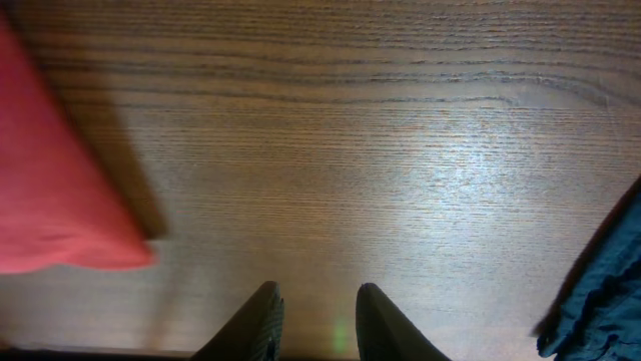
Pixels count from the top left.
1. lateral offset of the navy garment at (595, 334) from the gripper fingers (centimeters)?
right by 21.8 cm
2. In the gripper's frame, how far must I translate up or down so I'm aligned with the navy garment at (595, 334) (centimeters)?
down by 14.5 cm
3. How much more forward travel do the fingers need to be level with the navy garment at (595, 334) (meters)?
about 0.111 m
